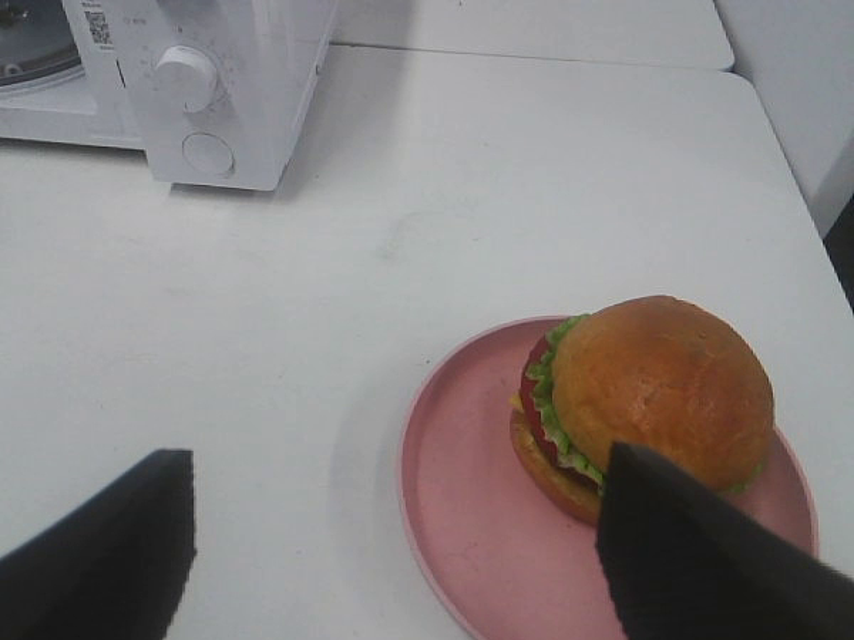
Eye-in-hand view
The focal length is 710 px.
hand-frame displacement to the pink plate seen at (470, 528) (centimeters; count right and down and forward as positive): 4, 16, 20
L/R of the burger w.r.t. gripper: right
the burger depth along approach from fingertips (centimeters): 17
